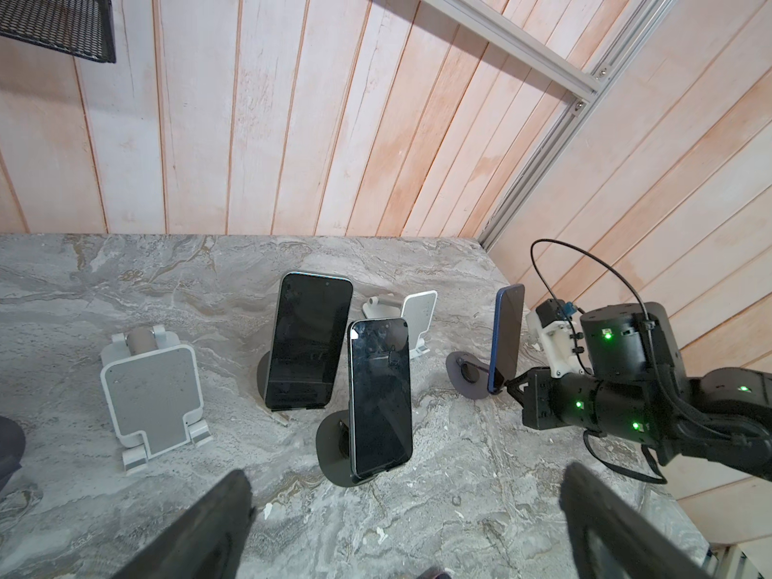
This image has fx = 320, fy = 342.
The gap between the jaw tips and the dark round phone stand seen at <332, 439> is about 0.32 m.
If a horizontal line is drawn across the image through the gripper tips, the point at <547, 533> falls below it.
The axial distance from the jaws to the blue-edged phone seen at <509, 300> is 0.35 m.
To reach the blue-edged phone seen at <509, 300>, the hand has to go right.
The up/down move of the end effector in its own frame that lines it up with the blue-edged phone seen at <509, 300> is 0.12 m down.
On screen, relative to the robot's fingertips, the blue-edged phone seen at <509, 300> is higher.
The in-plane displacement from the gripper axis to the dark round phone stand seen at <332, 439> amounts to 0.08 m to the left and 0.22 m down.
